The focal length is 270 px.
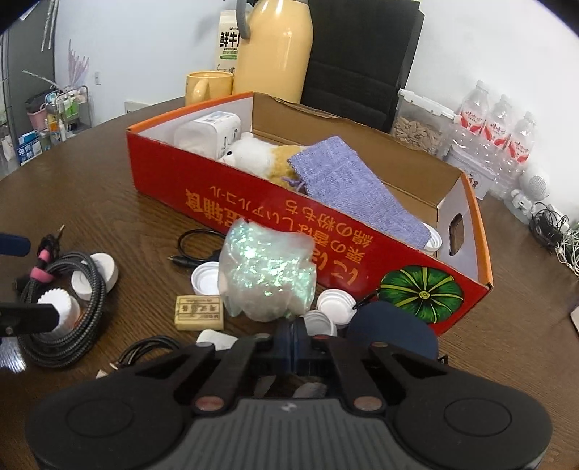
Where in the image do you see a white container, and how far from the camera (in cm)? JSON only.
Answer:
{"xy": [207, 133], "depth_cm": 23.4}

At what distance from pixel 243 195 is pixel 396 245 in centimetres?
10.6

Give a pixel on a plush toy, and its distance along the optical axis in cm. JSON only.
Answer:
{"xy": [260, 155], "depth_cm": 23.7}

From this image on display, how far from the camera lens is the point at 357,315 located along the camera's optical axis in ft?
0.541

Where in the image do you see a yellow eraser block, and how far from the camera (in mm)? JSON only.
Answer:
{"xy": [199, 312], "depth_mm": 160}

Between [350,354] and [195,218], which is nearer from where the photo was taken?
[350,354]

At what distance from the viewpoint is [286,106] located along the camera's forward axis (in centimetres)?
34.3

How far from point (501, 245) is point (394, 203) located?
0.235 m

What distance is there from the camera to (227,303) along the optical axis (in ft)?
0.538

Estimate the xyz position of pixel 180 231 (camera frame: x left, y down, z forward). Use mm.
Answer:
(96, -26, 220)

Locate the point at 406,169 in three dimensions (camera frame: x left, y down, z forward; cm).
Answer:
(-15.6, -12.3, 32.3)

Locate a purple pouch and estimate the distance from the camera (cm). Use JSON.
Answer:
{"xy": [347, 185], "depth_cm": 23.5}

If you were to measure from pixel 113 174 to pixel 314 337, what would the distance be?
31.2 centimetres

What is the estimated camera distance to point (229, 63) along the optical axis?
1.587ft

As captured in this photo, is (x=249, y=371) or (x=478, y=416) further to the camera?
(x=249, y=371)

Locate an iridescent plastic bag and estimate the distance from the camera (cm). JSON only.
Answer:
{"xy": [267, 269], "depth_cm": 14.2}

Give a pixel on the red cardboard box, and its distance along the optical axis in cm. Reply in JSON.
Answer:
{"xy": [362, 246], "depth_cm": 16.3}

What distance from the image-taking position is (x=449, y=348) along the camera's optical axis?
0.609 ft

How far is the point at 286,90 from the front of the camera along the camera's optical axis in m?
0.425

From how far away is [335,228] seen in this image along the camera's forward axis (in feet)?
0.537

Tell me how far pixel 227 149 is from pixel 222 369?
0.806 feet

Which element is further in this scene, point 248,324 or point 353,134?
point 353,134

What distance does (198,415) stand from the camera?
50 mm
